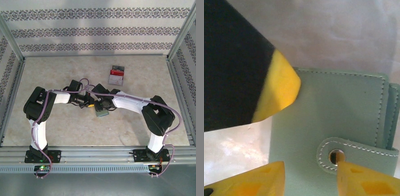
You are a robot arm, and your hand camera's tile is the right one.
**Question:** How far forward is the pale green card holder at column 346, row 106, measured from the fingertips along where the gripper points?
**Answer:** 2.5 cm

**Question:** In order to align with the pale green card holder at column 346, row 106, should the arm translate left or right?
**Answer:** Right

